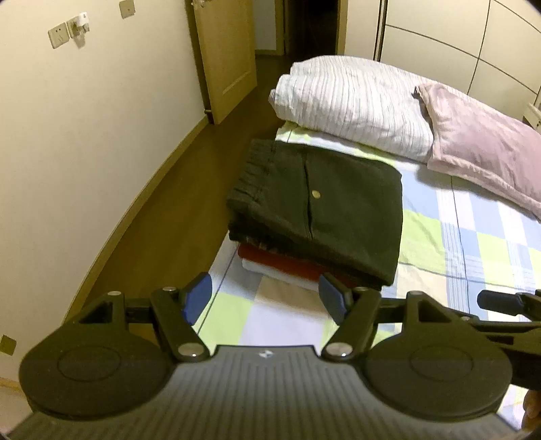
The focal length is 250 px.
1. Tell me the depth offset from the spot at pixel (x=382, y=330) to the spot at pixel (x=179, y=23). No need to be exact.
In this image, the spot at pixel (x=179, y=23) is behind the spot at pixel (x=382, y=330) by roughly 74 cm.
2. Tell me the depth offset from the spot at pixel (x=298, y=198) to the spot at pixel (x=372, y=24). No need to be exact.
In this image, the spot at pixel (x=372, y=24) is behind the spot at pixel (x=298, y=198) by roughly 96 cm.
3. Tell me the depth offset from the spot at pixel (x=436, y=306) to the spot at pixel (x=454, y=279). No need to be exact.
In this image, the spot at pixel (x=454, y=279) is behind the spot at pixel (x=436, y=306) by roughly 40 cm.
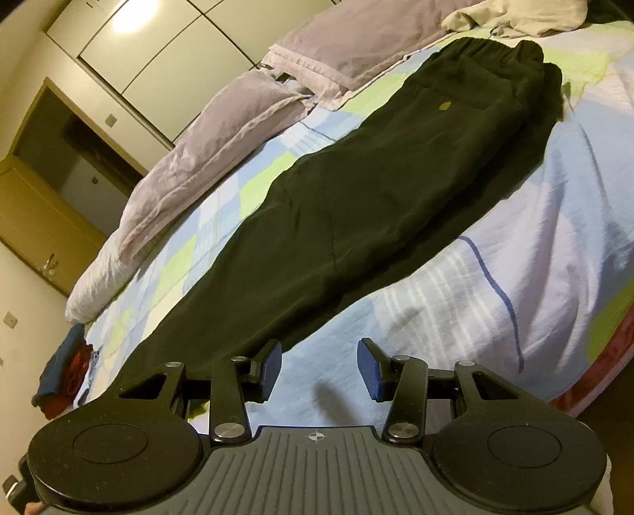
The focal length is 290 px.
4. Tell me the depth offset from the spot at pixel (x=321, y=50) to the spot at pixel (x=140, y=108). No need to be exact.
In this image, the spot at pixel (x=140, y=108) is behind the spot at pixel (x=321, y=50) by roughly 99 cm.
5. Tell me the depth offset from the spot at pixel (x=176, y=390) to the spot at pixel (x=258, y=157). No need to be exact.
In this image, the spot at pixel (x=258, y=157) is behind the spot at pixel (x=176, y=390) by roughly 62 cm.
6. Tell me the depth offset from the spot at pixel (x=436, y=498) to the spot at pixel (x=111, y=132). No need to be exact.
In this image, the spot at pixel (x=111, y=132) is behind the spot at pixel (x=436, y=498) by roughly 154 cm.
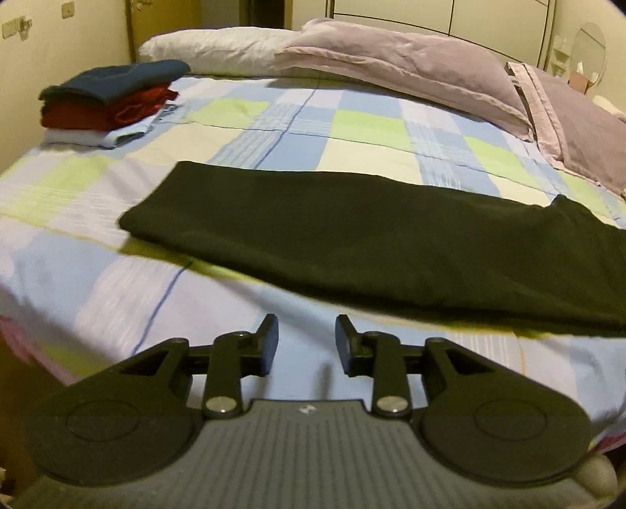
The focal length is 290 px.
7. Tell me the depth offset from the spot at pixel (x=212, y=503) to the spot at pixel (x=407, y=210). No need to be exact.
In this image, the spot at pixel (x=407, y=210) is behind the spot at pixel (x=212, y=503) by roughly 25 cm.
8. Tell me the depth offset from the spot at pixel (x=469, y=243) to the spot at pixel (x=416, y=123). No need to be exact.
In this image, the spot at pixel (x=416, y=123) is behind the spot at pixel (x=469, y=243) by roughly 31 cm.
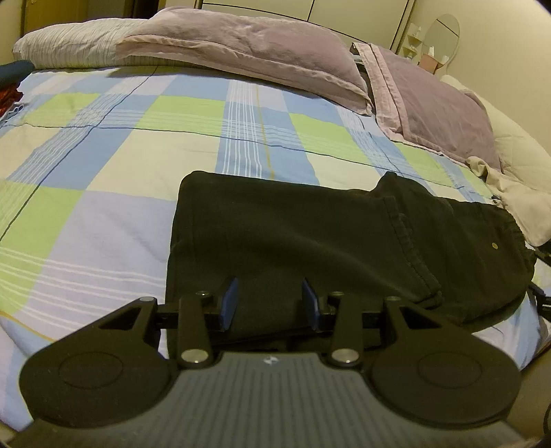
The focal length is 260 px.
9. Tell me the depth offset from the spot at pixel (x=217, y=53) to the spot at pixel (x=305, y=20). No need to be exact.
In this image, the spot at pixel (x=305, y=20) is behind the spot at pixel (x=217, y=53) by roughly 98 cm.
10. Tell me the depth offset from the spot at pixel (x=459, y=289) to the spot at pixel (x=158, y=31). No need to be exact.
In this image, the spot at pixel (x=158, y=31) is behind the spot at pixel (x=459, y=289) by roughly 24 cm.
